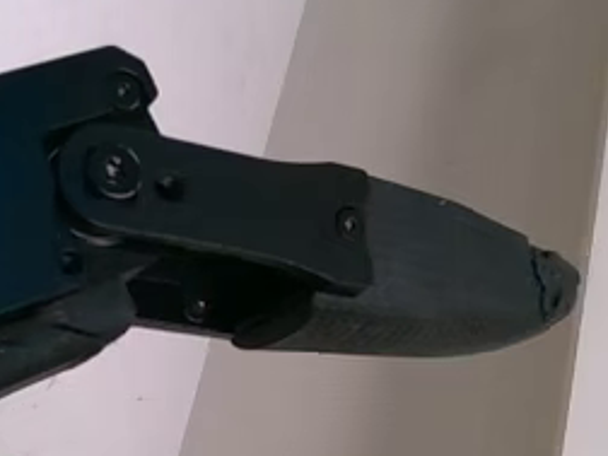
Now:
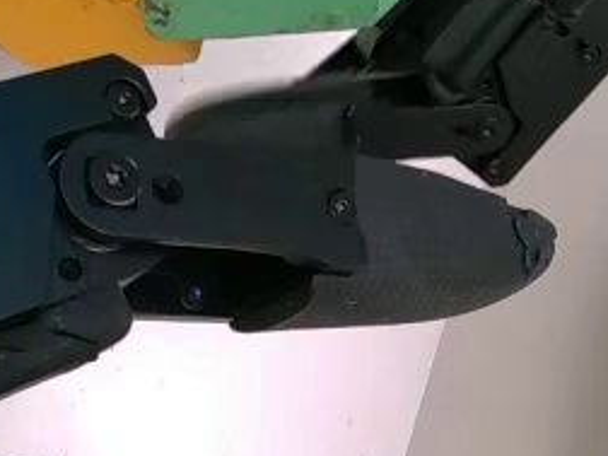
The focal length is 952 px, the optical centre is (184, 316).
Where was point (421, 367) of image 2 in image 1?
out of view
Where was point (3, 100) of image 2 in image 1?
on the gripper
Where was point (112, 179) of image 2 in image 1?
on the gripper
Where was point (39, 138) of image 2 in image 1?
on the gripper
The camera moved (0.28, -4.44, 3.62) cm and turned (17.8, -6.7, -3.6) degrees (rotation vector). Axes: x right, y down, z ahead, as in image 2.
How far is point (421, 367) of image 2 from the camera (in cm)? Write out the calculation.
In image 1: out of view, so can't triangulate
Depth ≈ 75.5 cm
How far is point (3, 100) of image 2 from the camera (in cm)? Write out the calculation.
In image 1: it moves with the camera, so can't triangulate
Depth ≈ 8.8 cm
